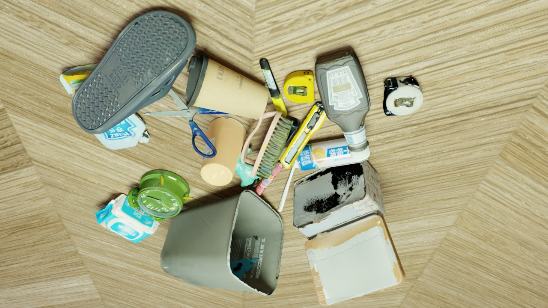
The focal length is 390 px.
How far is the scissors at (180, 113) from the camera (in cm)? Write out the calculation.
Opposite edges: (149, 112), (212, 157)
True size across the view ≈ 14.0 cm
Size in the image = √((212 − 149)² + (157 − 112)²) = 77 px
Depth = focal length × true size / size in the image = 390 × 14.0 / 77 = 70.9 cm
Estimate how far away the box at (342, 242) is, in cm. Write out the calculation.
Opposite edges: (327, 168), (363, 295)
True size across the view ≈ 26.3 cm
Size in the image = √((363 − 327)² + (295 − 168)²) = 132 px
Depth = focal length × true size / size in the image = 390 × 26.3 / 132 = 77.7 cm
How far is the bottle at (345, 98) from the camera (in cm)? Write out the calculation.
Opposite edges: (332, 52), (362, 160)
True size across the view ≈ 19.5 cm
Size in the image = √((362 − 332)² + (160 − 52)²) = 112 px
Depth = focal length × true size / size in the image = 390 × 19.5 / 112 = 67.9 cm
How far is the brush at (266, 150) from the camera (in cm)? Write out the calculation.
Opposite edges: (281, 112), (249, 176)
True size across the view ≈ 13.6 cm
Size in the image = √((281 − 249)² + (176 − 112)²) = 72 px
Depth = focal length × true size / size in the image = 390 × 13.6 / 72 = 73.7 cm
